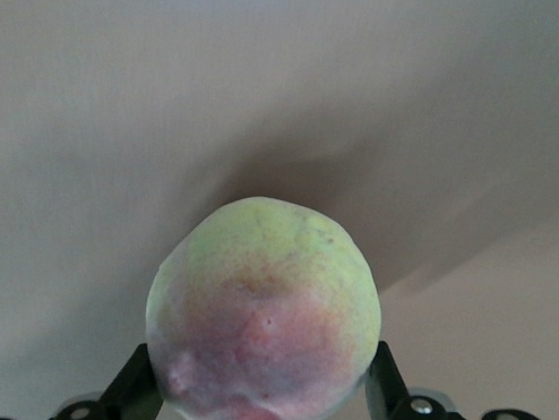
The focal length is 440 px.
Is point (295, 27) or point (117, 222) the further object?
point (117, 222)

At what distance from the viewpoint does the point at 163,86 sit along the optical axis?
0.506 feet

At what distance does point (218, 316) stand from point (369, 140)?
3.30 inches

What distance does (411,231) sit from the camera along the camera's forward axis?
0.576ft

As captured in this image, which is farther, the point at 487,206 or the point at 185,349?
the point at 487,206

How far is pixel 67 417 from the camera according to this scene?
11.1 centimetres

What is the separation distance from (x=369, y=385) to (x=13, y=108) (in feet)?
0.512

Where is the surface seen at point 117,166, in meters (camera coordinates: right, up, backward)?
(-0.061, 0.016, -0.166)

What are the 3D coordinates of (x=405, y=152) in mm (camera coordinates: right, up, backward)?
(47, 22, -163)

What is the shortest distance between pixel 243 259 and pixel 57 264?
10.2 cm

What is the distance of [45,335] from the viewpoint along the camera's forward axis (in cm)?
19.8

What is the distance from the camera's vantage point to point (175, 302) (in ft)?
0.418

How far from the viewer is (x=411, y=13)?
143 millimetres

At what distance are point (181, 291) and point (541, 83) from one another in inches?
5.59

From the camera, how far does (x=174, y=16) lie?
0.145 metres

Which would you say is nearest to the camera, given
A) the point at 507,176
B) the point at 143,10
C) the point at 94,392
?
the point at 143,10

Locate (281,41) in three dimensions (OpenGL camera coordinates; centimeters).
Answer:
(0.1, 5.8, -14.7)

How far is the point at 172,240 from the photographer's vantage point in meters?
0.178

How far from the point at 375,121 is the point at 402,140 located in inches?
0.51

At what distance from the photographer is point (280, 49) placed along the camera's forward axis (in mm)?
148

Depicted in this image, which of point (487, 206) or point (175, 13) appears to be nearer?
point (175, 13)

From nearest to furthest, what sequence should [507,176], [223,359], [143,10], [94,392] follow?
[223,359]
[143,10]
[507,176]
[94,392]

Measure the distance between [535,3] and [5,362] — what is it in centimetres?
26.1
